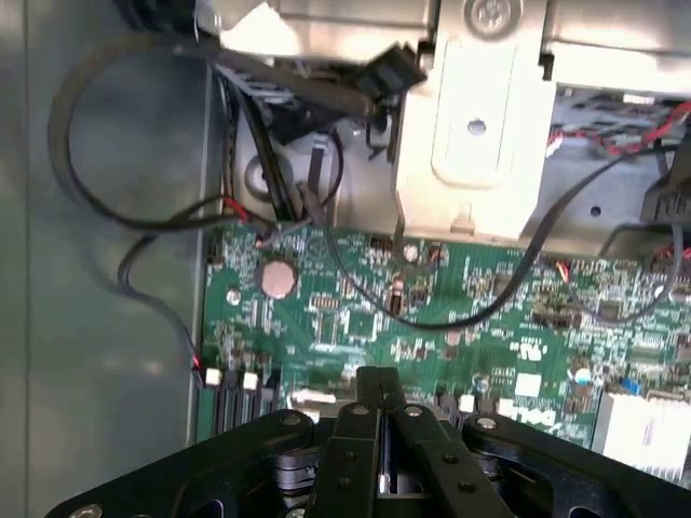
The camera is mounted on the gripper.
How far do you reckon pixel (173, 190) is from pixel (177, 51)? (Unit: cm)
Looks like 8.7cm.
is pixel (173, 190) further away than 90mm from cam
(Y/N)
Y
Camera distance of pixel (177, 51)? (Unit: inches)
It's 4.7in away.
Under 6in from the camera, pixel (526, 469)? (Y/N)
Y
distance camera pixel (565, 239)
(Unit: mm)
Roughly 241mm.
